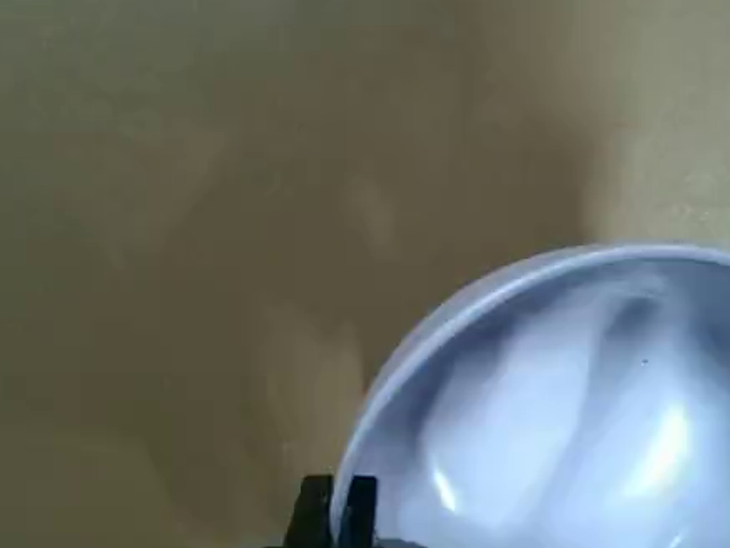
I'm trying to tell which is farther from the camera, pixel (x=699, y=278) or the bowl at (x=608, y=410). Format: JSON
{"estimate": "bowl at (x=608, y=410)"}
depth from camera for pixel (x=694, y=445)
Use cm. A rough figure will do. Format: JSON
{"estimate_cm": 17}
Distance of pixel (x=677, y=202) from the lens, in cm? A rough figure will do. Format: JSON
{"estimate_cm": 20}
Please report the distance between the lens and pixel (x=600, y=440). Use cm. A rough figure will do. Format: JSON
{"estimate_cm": 17}
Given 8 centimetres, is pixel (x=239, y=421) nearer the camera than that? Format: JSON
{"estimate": false}
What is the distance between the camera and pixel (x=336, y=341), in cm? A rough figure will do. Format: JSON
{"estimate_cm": 19}
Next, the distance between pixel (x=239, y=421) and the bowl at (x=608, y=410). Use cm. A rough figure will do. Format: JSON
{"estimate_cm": 11}
